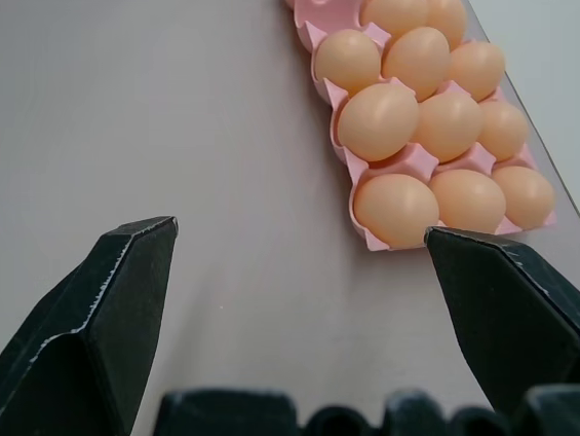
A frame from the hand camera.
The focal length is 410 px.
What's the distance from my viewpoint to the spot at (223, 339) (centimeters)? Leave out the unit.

18.5

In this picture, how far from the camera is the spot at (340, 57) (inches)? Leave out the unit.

9.0

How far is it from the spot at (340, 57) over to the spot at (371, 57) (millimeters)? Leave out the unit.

19

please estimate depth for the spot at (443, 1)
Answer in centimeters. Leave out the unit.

28.3

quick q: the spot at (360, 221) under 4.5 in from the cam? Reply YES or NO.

NO.

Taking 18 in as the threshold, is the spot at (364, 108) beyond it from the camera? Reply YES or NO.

NO.

